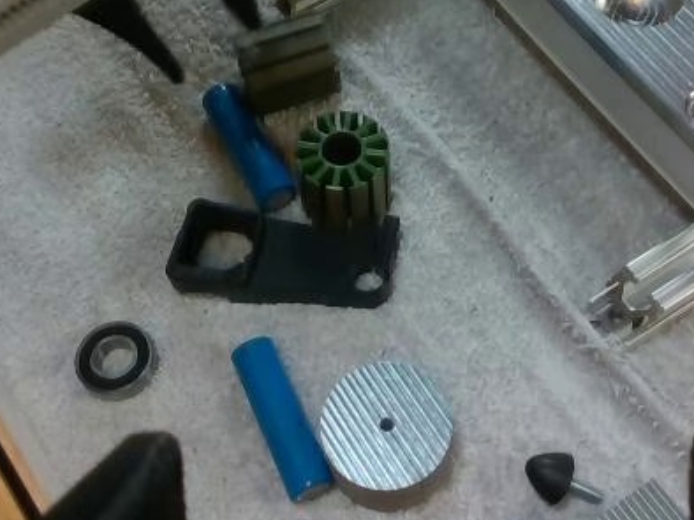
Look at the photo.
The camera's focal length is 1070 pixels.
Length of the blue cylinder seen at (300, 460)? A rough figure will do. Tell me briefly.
Around 67 millimeters, longest side.

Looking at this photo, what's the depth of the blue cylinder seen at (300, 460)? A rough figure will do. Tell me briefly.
I'd say 402 millimeters.

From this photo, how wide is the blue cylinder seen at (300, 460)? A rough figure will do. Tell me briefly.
Best guess: 17 millimeters.

